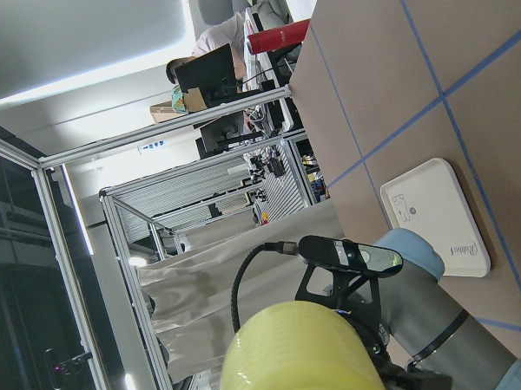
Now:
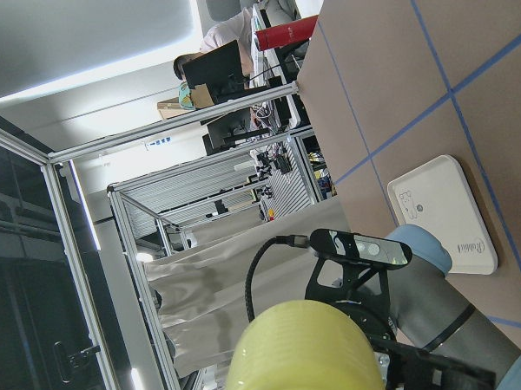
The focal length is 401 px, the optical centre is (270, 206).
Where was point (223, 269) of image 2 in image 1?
[217, 274]
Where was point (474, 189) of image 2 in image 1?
[466, 192]
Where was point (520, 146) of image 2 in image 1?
[512, 149]
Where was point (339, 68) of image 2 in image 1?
[332, 71]
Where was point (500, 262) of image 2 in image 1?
[493, 264]
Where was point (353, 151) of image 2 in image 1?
[346, 154]
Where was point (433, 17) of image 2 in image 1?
[424, 21]
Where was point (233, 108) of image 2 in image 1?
[226, 112]
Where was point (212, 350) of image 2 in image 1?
[206, 355]
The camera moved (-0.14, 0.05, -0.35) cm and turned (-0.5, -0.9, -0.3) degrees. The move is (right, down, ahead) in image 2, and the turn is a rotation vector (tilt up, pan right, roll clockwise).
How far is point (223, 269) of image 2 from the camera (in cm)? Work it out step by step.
Same point in image 1: (217, 274)
Lens distortion: small
Corrected for the turn = (217, 274) rotated by (0.5, 0.9, 0.3) degrees = (223, 270)
Parallax in y = 270 - 269 = 1 px, too small to triangulate
Estimated depth: about 190.3 cm
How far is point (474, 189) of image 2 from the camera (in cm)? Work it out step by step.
Same point in image 1: (466, 192)
Lens distortion: small
Corrected for the turn = (466, 192) rotated by (0.5, 0.9, 0.3) degrees = (474, 189)
Parallax in x = 474 - 474 = 0 px, too small to triangulate
Estimated depth: about 66.5 cm
